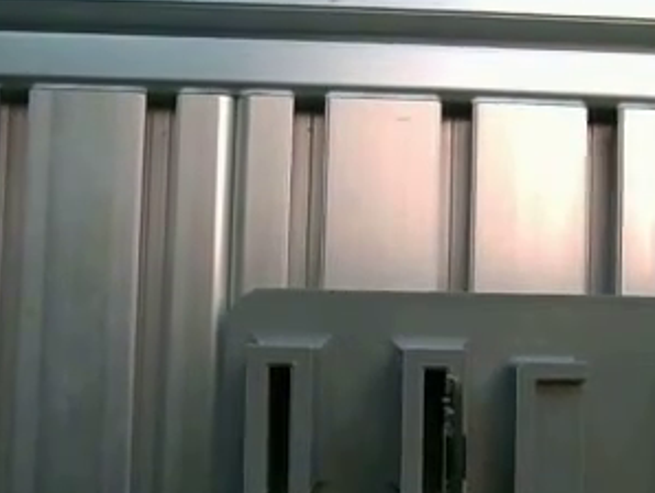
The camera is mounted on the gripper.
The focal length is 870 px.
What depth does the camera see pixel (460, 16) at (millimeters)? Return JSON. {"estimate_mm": 235}
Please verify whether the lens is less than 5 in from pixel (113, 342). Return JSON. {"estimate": false}
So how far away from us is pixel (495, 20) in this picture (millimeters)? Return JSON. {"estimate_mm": 235}
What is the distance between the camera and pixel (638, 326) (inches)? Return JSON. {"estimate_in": 8.6}
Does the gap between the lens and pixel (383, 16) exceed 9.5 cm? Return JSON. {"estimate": true}
